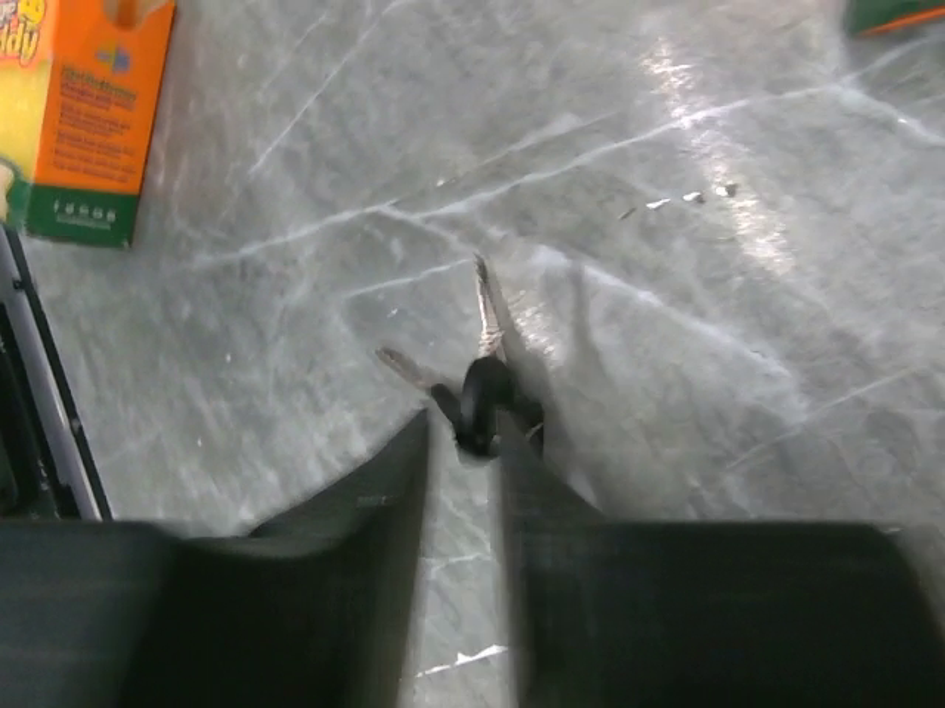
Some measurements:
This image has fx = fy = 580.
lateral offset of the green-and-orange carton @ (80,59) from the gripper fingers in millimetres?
I'd say 161mm left.
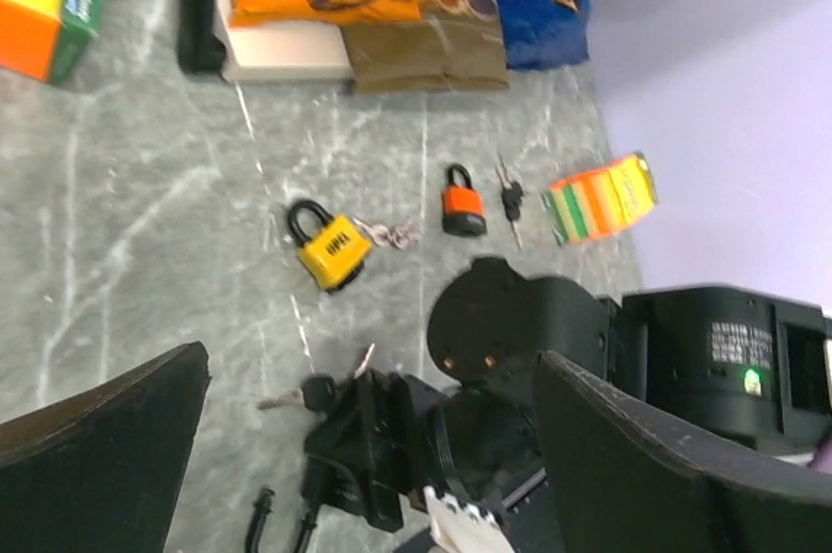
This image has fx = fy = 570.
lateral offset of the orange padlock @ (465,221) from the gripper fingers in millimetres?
I'd say 72mm right.
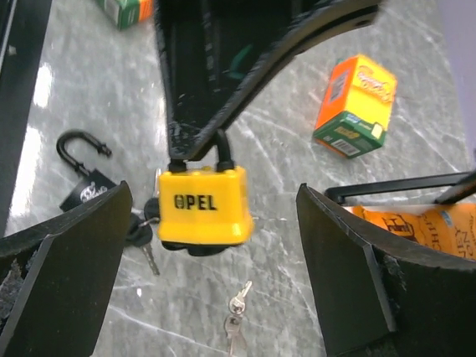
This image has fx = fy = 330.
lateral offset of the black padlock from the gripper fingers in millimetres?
I'd say 126mm left.
